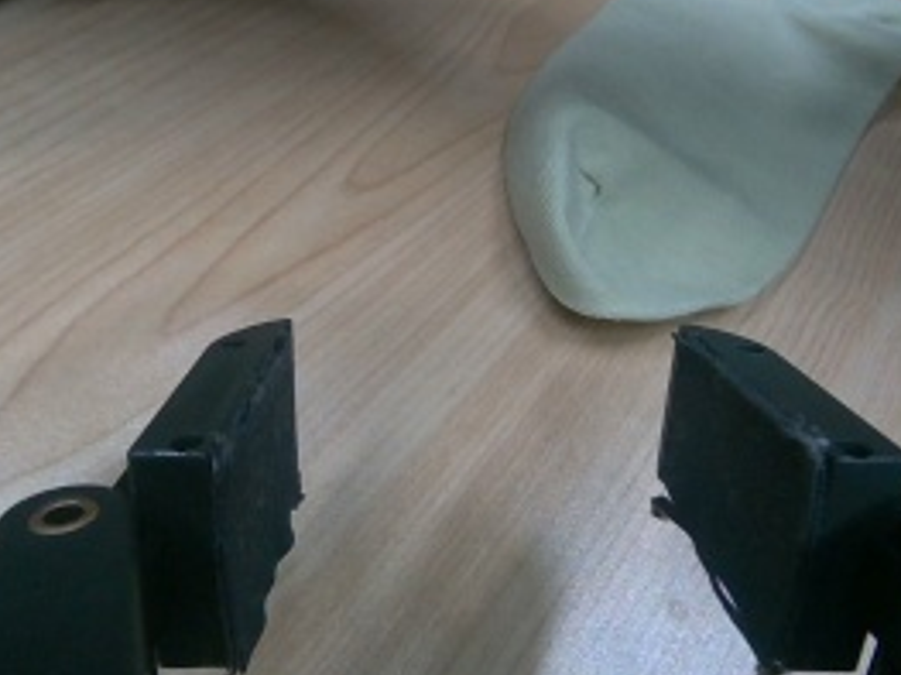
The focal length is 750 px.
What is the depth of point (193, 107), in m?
0.16
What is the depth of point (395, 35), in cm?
18.7
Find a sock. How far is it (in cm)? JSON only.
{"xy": [690, 121], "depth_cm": 18.8}
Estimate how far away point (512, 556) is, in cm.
11.9
